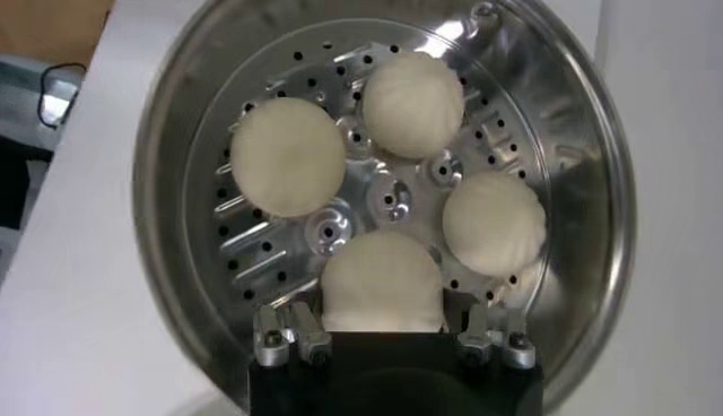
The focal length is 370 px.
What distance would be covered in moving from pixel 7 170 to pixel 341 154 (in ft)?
2.660

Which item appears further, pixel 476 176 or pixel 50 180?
pixel 50 180

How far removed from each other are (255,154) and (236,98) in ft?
0.200

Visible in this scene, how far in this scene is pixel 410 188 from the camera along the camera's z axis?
27.5 cm

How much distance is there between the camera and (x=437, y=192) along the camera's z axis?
28.0 cm

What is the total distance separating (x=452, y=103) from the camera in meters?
0.248

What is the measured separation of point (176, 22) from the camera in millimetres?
401

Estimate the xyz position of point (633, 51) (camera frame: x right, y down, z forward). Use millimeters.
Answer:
(348, -206, 477)

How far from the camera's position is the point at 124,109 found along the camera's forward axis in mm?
378

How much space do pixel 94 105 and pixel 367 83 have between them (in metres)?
0.301

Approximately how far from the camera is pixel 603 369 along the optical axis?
40.2 centimetres

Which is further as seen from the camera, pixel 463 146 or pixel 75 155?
pixel 75 155

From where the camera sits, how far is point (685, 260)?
0.363 metres

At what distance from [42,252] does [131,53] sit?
216 mm

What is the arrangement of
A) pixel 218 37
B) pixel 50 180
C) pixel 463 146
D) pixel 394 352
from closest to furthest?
pixel 394 352
pixel 218 37
pixel 463 146
pixel 50 180

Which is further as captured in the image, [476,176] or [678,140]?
[678,140]

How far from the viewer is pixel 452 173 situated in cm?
28.4

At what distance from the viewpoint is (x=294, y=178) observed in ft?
0.719

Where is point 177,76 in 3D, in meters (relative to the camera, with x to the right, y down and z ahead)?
(-0.099, -0.070, 0.193)

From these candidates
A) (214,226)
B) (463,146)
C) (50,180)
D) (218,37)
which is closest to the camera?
(218,37)

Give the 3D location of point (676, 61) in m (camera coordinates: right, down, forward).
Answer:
(0.353, -0.168, 0.418)

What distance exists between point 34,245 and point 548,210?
0.453m

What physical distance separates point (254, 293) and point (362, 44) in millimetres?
197
